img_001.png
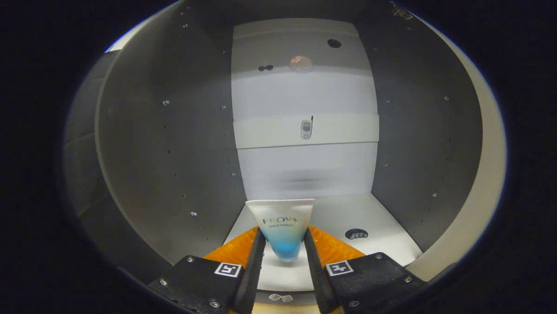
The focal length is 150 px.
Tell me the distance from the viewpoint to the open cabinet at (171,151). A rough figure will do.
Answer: 0.14 m
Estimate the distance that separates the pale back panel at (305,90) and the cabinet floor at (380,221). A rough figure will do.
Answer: 0.35 m
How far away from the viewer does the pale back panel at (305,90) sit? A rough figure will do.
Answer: 0.30 m
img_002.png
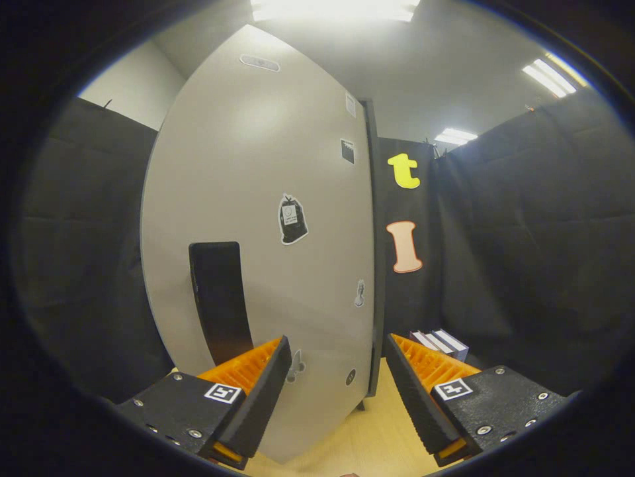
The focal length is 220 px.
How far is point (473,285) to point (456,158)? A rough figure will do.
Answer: 0.82 m
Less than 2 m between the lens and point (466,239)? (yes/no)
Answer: yes
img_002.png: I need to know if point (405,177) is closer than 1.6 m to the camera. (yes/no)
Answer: yes
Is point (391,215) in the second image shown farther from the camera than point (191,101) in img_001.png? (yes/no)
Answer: yes
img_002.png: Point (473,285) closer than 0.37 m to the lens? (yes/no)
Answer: no
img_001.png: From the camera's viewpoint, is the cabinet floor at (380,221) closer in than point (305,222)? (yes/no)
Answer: no
